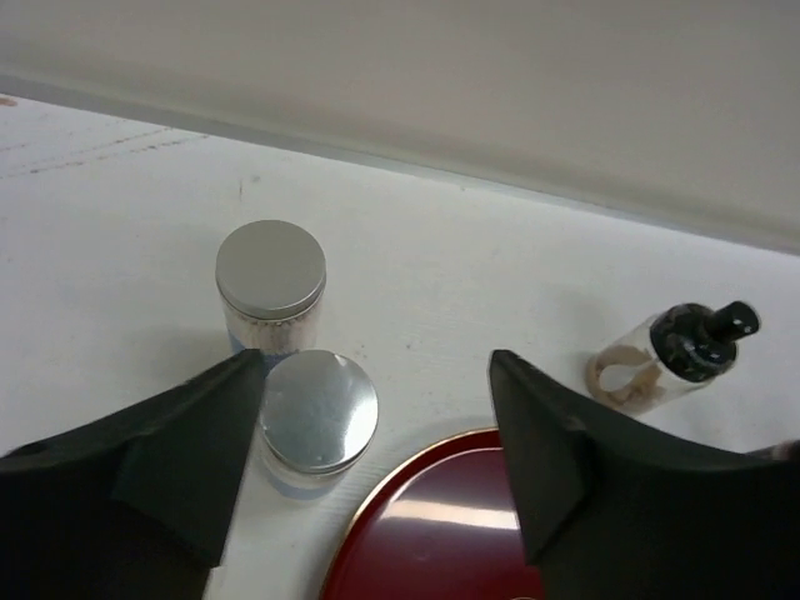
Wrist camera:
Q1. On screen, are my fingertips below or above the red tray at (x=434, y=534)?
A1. Above.

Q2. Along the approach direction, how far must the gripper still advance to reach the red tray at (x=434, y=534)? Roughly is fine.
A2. 14mm.

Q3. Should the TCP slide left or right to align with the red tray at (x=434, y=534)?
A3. Right.

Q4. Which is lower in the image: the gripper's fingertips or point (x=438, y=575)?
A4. Point (x=438, y=575).

